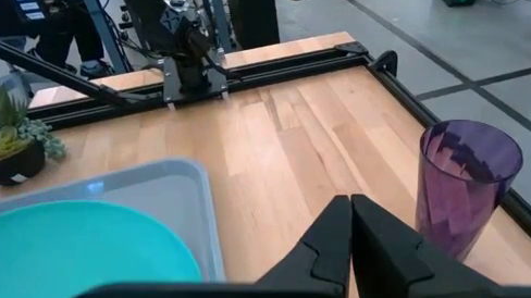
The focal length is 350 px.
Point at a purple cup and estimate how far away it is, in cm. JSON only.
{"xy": [471, 158], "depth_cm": 37.5}
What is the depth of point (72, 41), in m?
2.21
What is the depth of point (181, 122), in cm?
67.3
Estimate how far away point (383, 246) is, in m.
0.07
